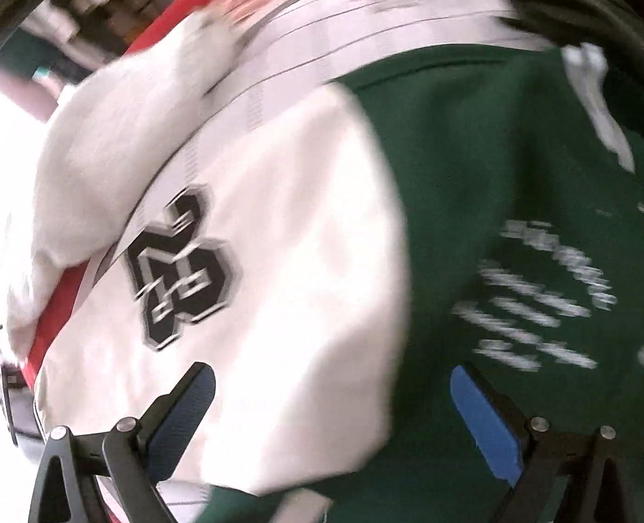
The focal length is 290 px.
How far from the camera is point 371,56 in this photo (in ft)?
0.594

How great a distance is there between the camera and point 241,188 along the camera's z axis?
0.579 ft

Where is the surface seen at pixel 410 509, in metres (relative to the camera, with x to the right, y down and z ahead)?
(0.048, 0.135, 0.105)

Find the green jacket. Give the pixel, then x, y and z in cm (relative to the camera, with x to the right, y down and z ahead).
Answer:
[492, 175], at (8.2, -4.3, 11.5)

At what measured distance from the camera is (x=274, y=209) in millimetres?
165

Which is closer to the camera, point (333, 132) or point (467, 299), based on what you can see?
point (467, 299)

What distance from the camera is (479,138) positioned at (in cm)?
11.9

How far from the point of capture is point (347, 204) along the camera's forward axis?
0.147 m

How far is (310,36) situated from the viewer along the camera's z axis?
0.206 metres

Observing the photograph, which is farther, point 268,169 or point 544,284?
point 268,169

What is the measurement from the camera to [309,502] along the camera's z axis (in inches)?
4.76

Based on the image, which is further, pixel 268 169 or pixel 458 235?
pixel 268 169

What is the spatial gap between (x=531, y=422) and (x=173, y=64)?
0.996ft

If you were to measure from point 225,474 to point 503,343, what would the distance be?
0.582 feet

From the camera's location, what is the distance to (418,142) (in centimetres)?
13.4

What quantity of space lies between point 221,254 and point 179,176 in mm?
86

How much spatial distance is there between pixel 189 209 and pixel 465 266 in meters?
0.181

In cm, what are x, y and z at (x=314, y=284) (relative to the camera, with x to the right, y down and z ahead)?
(-0.4, 1.2, 14.3)
